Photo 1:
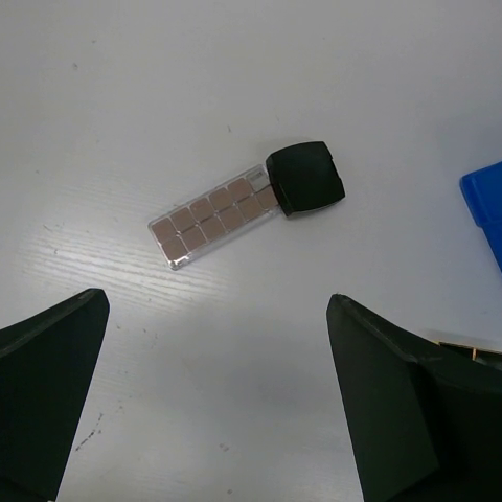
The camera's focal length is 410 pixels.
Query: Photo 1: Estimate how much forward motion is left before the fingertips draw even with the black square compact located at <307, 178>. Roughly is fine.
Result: 0.22 m
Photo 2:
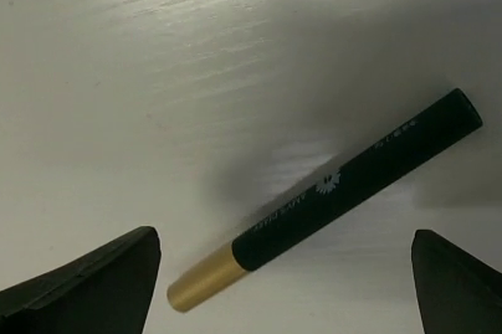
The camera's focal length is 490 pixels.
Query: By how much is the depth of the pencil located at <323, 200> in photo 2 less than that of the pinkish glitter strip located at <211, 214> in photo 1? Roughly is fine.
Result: 0.24 m
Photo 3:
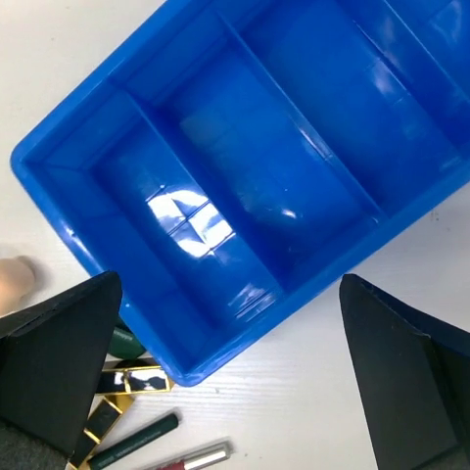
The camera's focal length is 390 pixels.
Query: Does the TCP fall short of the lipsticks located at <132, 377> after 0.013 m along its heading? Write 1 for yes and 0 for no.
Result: 1
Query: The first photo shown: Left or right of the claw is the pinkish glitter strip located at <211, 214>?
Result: left
